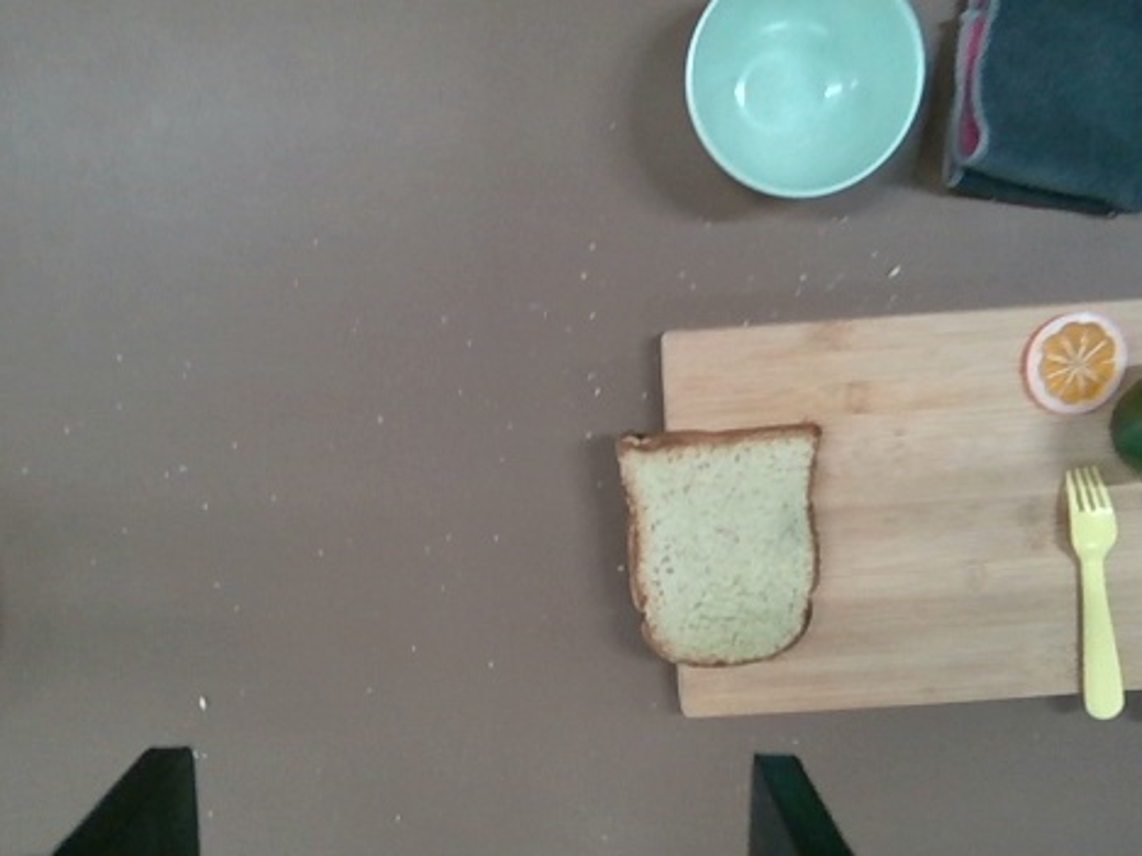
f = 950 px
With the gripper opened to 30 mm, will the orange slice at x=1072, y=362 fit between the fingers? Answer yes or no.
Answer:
no
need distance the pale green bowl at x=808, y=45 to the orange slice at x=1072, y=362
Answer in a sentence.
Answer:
I get 232 mm.
